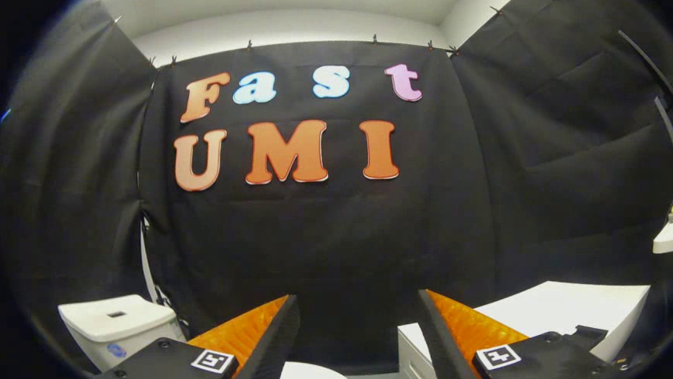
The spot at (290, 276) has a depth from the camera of 1.13 m.
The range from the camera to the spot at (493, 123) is 1.15 m.
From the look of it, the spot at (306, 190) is 1.19 m from the camera.
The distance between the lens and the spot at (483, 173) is 1.20 m.
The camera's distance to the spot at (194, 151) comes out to 1.24 m.
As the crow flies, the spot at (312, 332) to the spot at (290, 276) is 0.37 m.
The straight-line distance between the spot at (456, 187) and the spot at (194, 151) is 1.46 m.
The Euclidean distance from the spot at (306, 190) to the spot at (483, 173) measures 0.96 m.
